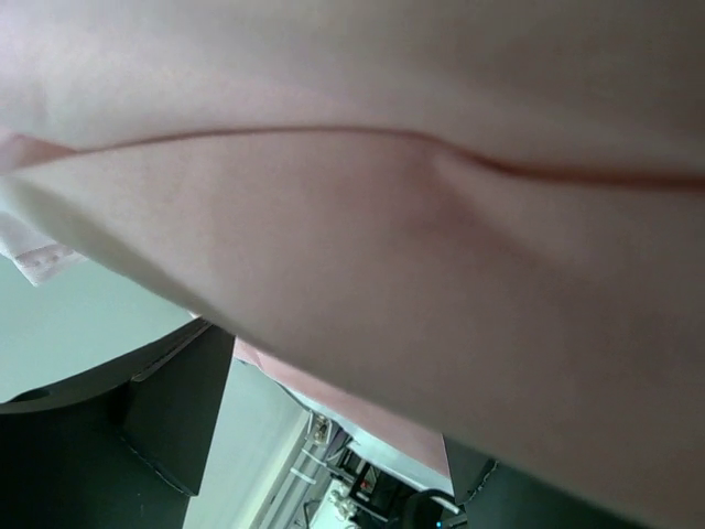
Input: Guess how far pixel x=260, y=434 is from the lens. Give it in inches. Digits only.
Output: 22.4
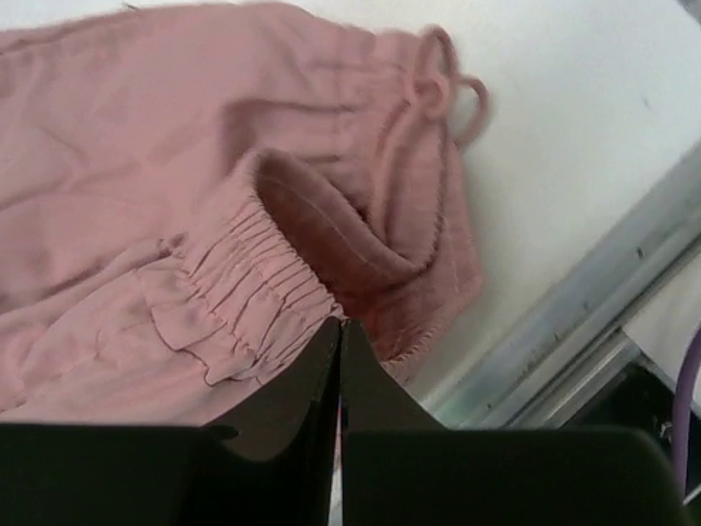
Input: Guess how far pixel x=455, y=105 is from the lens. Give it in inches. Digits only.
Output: 10.3
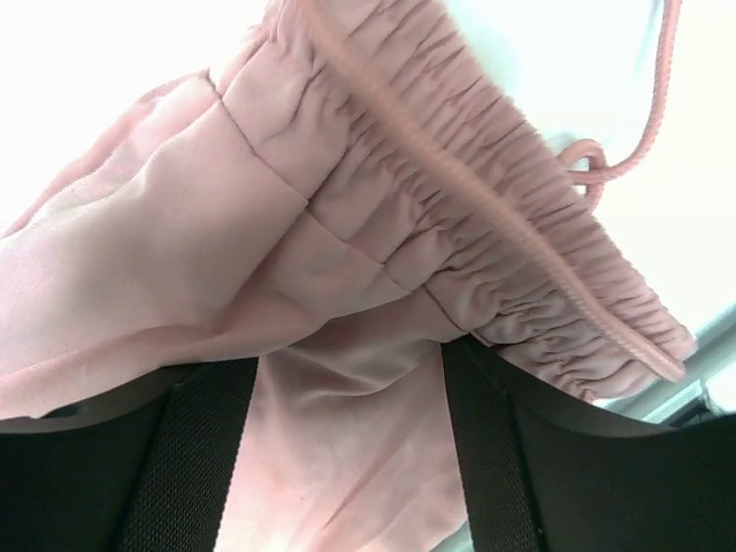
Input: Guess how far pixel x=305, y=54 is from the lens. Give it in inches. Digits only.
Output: 3.6
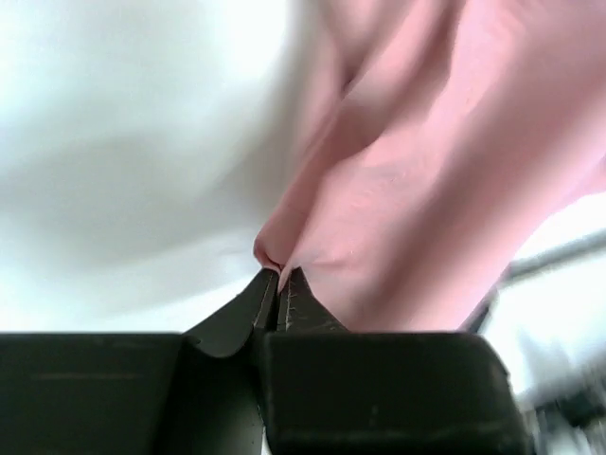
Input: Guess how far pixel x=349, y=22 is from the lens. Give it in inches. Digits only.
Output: 5.1
